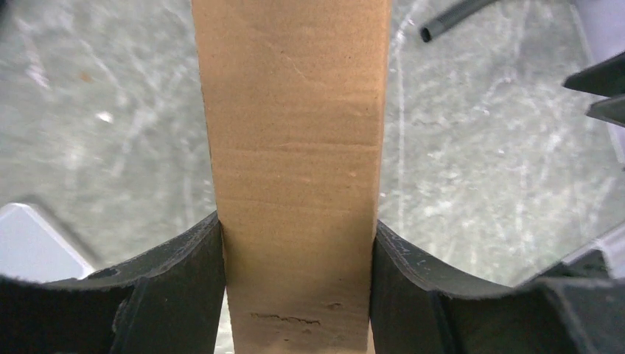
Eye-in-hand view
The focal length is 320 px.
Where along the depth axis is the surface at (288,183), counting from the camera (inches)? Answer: 4.4in
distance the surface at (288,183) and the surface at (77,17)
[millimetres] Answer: 409mm
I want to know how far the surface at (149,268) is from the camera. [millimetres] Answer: 80mm
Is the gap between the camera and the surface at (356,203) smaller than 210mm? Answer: Yes
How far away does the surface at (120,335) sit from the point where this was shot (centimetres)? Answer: 6.1cm
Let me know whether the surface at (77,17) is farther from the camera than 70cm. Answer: No
